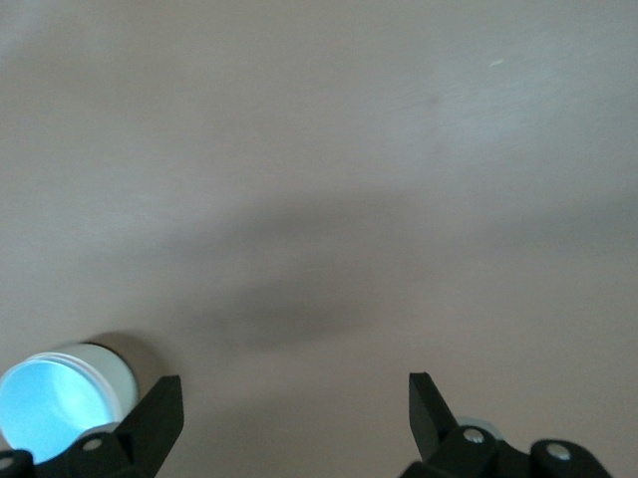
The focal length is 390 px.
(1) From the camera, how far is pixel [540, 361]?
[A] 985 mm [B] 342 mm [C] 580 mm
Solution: B
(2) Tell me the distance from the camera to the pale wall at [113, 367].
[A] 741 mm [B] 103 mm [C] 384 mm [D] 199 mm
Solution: C
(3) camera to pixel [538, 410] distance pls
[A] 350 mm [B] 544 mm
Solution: A
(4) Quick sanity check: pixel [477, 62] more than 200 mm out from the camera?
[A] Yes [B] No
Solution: A
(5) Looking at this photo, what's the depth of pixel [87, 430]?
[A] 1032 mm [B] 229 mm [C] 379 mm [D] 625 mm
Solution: C
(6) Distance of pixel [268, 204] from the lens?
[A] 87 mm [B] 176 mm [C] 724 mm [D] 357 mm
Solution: D
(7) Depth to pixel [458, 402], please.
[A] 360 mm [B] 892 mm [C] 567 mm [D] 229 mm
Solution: A
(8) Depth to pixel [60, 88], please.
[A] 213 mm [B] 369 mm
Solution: B
